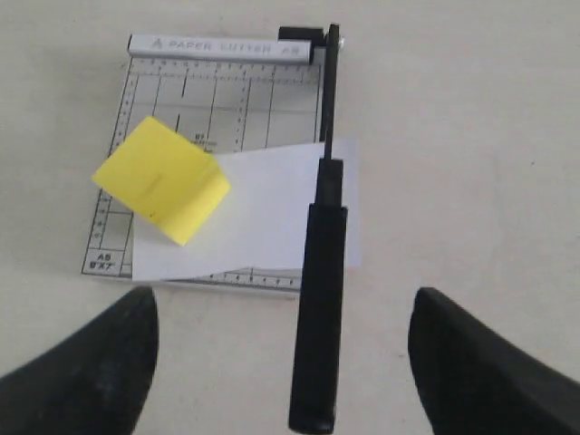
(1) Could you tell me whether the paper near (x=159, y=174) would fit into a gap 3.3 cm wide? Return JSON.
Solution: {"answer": false}
